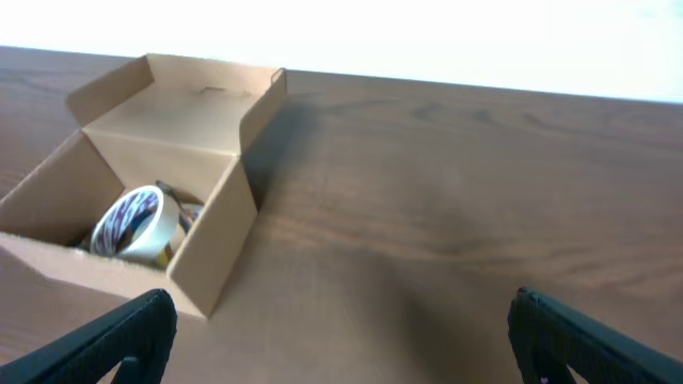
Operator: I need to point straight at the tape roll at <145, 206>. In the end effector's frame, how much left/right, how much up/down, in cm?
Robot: The gripper should go 21.4 cm left and 10.3 cm down.
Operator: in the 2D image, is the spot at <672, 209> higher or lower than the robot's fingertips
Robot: In the 2D image, the spot at <672, 209> appears higher than the robot's fingertips.
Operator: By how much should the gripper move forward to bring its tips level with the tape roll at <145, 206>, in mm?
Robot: Something like 265 mm.
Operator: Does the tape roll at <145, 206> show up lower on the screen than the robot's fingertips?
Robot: No.
